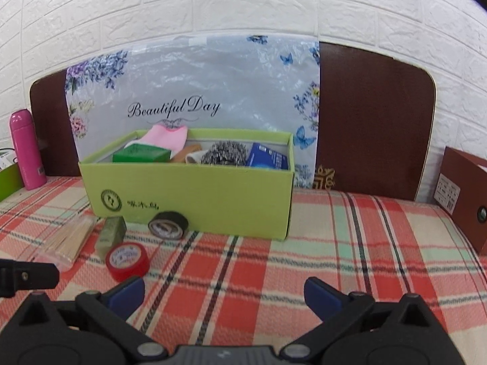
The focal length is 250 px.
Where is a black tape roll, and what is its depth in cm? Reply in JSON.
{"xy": [167, 224], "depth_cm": 29.3}
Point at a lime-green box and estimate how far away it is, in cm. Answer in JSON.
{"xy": [219, 198], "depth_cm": 27.4}
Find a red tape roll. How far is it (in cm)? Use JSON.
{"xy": [126, 260], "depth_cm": 24.3}
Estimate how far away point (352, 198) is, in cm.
36.0
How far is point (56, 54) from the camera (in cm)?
38.3
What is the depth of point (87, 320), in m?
0.07
